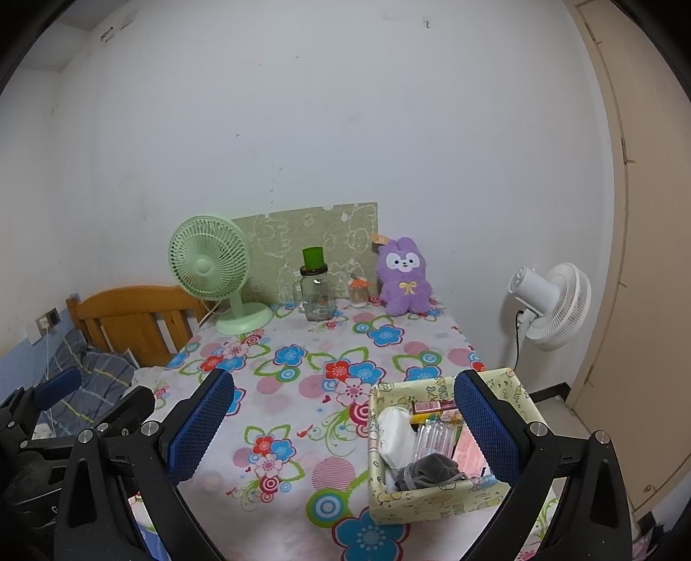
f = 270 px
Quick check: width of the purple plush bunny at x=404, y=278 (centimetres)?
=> I'd put it at 12.6cm.
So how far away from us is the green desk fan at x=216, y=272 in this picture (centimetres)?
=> The green desk fan at x=216, y=272 sits about 56.2cm away.
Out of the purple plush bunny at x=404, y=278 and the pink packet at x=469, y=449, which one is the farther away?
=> I'd go with the purple plush bunny.
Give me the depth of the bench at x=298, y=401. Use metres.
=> Estimated at 0.426m.
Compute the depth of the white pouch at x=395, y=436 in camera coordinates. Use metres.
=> Estimated at 0.246m.
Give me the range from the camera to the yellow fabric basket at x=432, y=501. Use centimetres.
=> That's 17.3cm.
